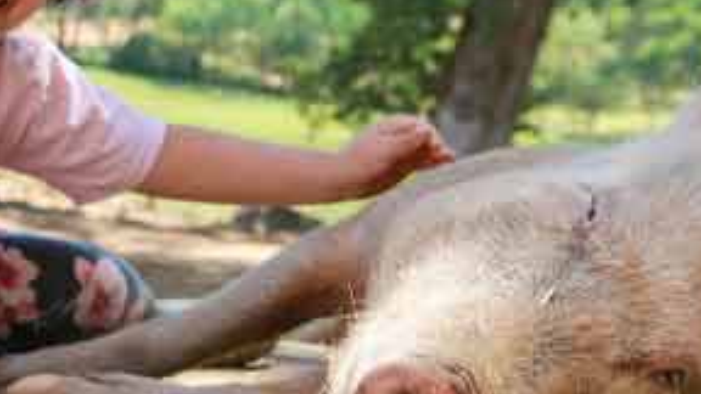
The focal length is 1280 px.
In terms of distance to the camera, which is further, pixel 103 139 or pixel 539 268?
pixel 103 139

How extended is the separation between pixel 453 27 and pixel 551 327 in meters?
6.38

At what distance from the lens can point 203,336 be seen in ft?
8.90

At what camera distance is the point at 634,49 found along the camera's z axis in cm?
3481

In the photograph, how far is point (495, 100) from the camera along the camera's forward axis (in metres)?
7.30

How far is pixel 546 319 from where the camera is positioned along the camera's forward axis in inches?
74.4

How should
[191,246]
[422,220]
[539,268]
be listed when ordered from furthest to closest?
[191,246] → [422,220] → [539,268]

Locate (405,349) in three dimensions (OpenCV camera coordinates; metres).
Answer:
(0.07, 0.19, 1.63)

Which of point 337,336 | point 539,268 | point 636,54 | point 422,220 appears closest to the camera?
point 539,268

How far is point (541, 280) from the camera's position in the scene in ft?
6.38

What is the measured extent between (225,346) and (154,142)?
46 cm

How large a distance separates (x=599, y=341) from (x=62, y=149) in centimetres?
125

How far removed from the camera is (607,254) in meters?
2.07

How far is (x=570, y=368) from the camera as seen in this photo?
6.26 ft

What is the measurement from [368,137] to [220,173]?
1.09 ft

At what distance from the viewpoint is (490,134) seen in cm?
732

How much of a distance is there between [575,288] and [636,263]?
0.56 ft

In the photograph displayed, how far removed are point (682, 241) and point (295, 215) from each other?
21.2ft

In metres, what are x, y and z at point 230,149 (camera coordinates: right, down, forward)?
(-0.26, -0.10, 2.79)

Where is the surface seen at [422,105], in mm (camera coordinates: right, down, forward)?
(450, -576, 8085)

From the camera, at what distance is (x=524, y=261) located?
6.51ft

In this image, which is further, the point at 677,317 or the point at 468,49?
the point at 468,49

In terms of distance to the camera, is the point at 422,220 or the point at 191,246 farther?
the point at 191,246
